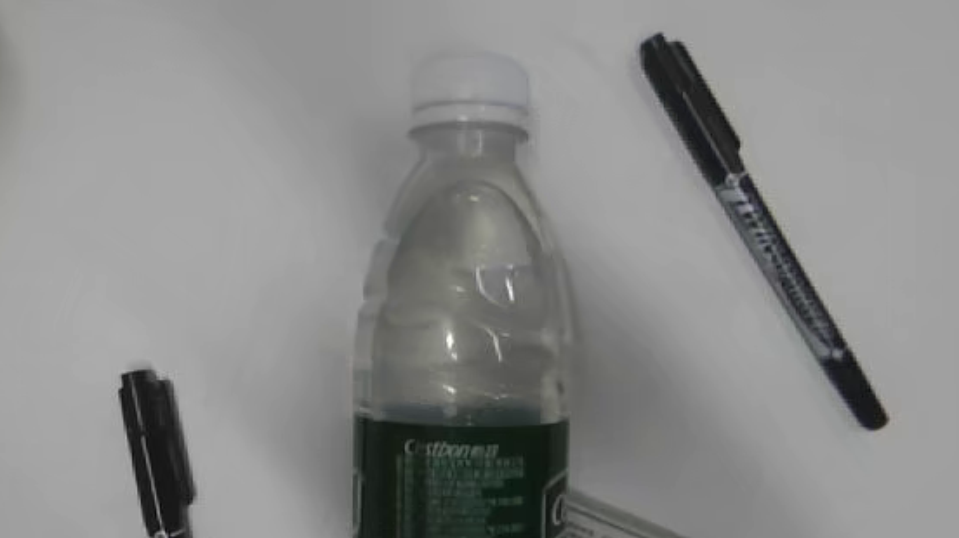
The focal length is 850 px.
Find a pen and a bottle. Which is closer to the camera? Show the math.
Pen: at (704, 129), depth: about 25.6 cm
Bottle: at (461, 334), depth: about 21.3 cm
Compare the depths: 21.3 < 25.6
Closer: bottle
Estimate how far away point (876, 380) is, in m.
0.272
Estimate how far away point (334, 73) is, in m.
0.260
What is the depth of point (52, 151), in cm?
25.8
